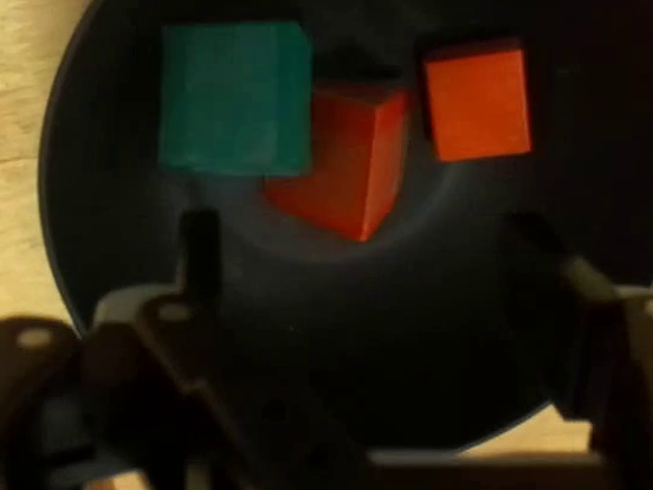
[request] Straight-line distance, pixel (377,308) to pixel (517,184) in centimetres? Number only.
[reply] 6.1
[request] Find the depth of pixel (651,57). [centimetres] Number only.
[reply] 23.6
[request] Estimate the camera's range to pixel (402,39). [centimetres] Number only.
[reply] 27.5
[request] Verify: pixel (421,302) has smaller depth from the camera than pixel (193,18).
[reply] Nope
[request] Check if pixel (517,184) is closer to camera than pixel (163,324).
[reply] Nope
